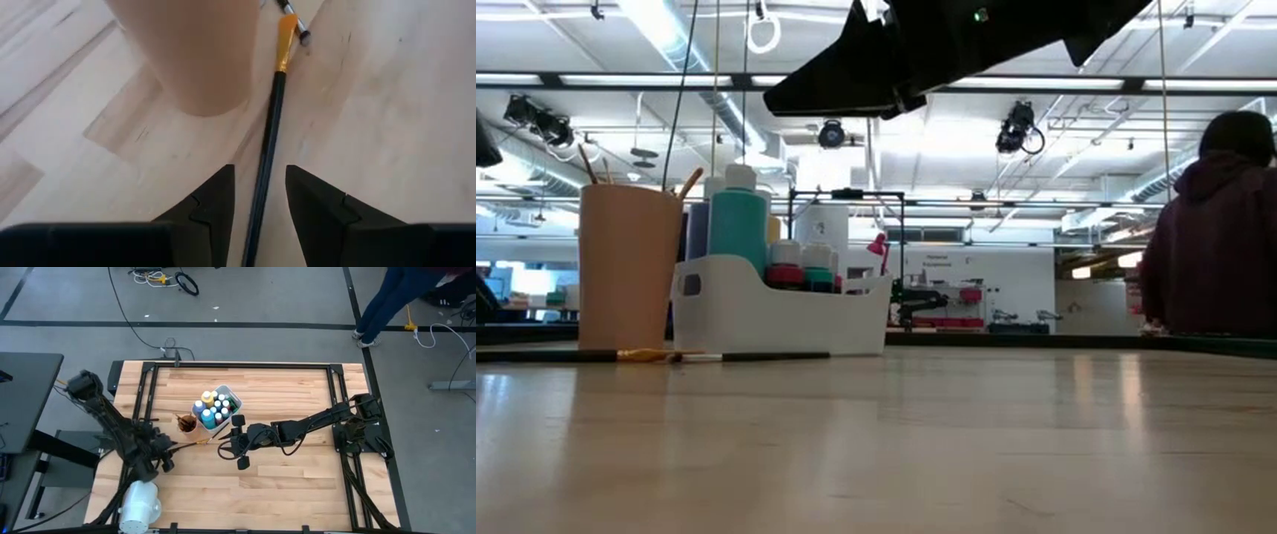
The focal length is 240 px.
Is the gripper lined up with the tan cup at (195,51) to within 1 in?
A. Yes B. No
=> B.
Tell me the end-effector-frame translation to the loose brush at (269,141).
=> right: 0.3 in, up: 0.2 in and forward: 1.4 in
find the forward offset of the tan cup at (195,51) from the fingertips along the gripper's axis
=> 0.3 in
